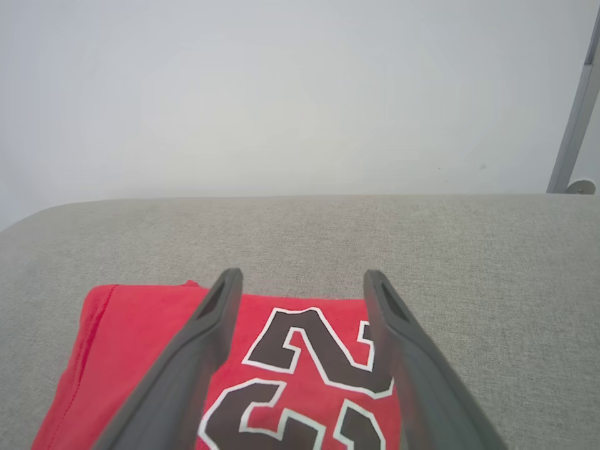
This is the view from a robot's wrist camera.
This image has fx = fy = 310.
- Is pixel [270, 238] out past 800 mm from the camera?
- No
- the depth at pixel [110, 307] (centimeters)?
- 22.2 cm or so.
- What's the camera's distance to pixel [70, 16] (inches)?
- Roughly 19.8 in from the viewpoint.
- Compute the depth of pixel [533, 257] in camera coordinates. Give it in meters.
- 0.251 m or so.
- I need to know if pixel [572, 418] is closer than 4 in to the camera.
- No
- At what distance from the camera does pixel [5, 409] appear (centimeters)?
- About 22.8 cm from the camera.
